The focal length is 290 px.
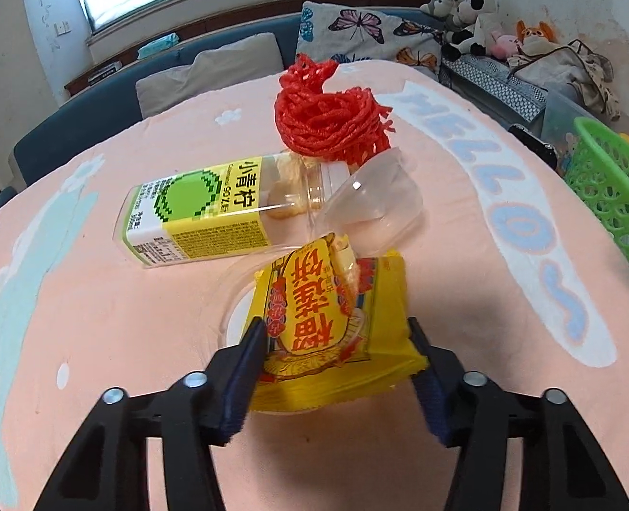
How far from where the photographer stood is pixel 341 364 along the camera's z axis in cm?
9.0

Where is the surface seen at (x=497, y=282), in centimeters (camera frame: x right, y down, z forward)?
(11.1, 1.7, 15.4)

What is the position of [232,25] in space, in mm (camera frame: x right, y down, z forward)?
(-397, -1051, 1009)

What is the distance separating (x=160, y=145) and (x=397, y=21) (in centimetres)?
106.6

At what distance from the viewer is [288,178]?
0.17 m

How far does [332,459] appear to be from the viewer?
0.11 meters

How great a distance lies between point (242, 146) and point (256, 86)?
0.632ft

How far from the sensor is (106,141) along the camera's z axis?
15.82 inches

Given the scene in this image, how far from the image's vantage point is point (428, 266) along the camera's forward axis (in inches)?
6.65

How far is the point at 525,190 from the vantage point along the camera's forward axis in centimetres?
19.9

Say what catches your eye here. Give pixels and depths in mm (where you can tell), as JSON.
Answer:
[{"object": "red mesh net", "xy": [328, 115]}, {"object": "pink table cloth", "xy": [93, 331], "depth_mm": 169}, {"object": "yellow snack packet", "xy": [333, 326], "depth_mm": 101}, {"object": "clear plastic cup", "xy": [371, 206]}, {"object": "lime drink bottle", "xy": [199, 211], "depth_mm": 160}]

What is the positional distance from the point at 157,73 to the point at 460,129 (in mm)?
1131

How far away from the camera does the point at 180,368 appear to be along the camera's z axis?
5.82 inches

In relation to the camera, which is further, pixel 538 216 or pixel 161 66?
pixel 161 66

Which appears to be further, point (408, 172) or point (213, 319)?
point (408, 172)

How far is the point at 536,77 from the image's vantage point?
615mm

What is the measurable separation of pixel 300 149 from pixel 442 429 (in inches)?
5.91

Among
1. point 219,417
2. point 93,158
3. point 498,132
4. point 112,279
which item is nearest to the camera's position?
point 219,417
